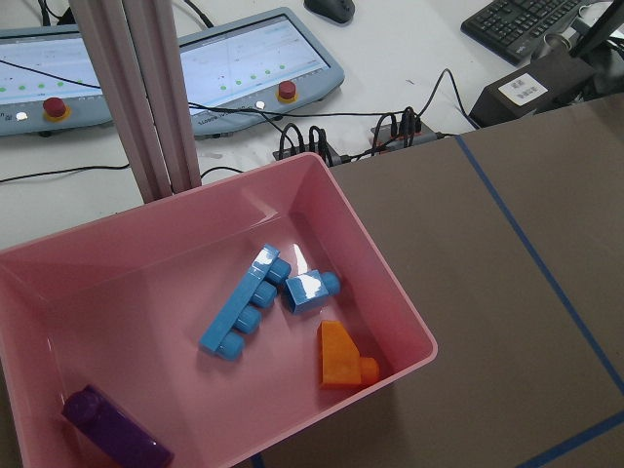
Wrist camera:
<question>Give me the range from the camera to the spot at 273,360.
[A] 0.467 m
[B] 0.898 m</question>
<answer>A</answer>
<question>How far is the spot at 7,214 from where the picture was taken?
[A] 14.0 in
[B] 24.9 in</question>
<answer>B</answer>
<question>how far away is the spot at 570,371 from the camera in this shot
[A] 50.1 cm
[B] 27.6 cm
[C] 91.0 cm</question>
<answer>A</answer>
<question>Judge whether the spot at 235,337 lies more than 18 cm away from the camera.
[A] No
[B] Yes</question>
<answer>B</answer>
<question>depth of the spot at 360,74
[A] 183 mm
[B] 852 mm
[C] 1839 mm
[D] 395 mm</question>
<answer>B</answer>
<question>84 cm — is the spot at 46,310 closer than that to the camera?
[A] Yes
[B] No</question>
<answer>A</answer>
